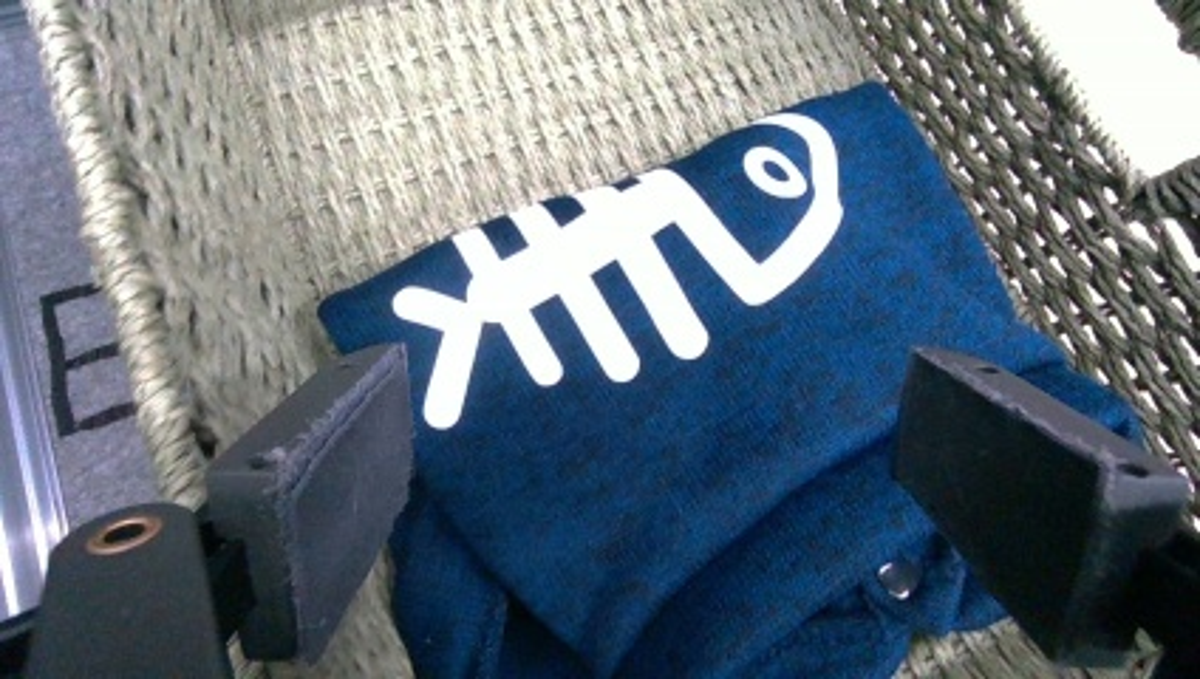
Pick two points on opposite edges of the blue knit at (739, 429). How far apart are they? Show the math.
Actual size ≈ 19.8 cm
Edges: (397, 559), (1019, 324)
Apparent size = sqrt((1019 - 397)^2 + (559 - 324)^2) = 665 px
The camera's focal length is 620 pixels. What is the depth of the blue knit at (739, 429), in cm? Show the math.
Depth = focal length * actual size / apparent size = 620 * 19.8 / 665 = 18.5 cm
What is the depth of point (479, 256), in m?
0.190
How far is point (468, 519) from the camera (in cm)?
16.9
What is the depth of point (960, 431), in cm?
8.3
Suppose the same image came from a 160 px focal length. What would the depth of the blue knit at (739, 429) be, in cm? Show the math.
Depth = focal length * actual size / apparent size = 160 * 19.8 / 665 = 4.8 cm
